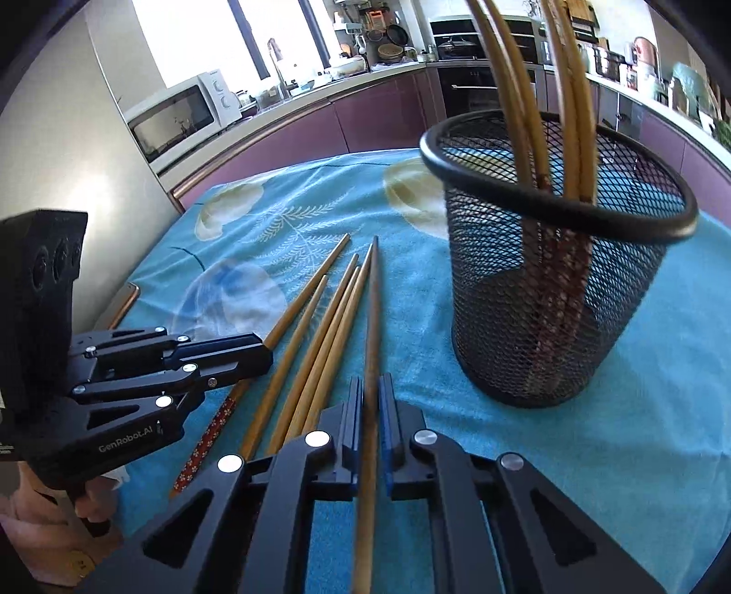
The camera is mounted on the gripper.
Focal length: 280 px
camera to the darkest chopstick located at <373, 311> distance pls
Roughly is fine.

16 centimeters

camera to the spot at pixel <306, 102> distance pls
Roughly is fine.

74 centimeters

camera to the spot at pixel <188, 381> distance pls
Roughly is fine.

10 centimeters

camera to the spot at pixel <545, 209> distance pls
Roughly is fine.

4 centimeters

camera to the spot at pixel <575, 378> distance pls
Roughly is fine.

9 centimeters

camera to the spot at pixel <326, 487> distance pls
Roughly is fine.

7 centimeters

